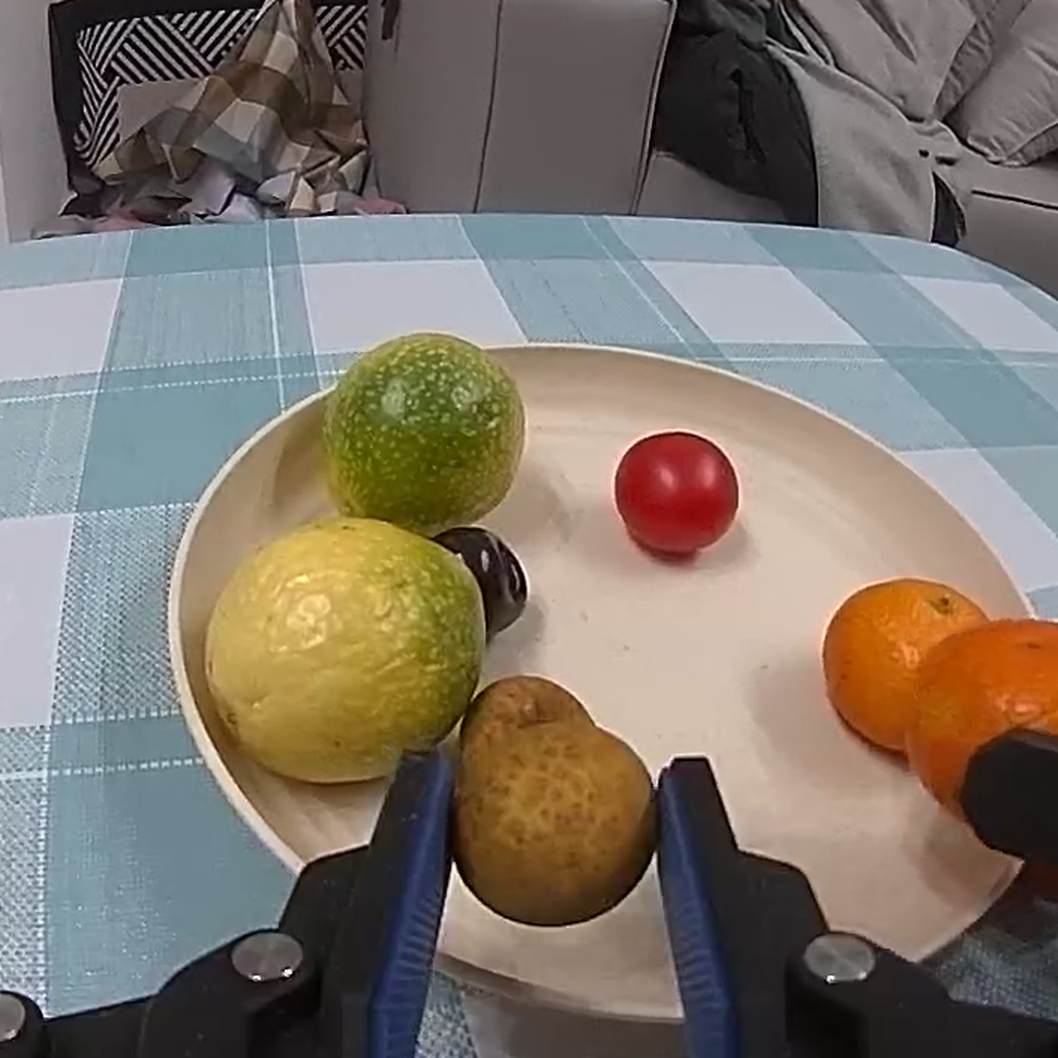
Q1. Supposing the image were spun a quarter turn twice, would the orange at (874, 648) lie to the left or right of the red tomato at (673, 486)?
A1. left

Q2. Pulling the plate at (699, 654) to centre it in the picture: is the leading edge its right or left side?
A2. left

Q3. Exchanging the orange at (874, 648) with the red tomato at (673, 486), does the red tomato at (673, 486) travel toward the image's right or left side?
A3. right

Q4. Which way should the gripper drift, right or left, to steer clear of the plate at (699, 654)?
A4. left

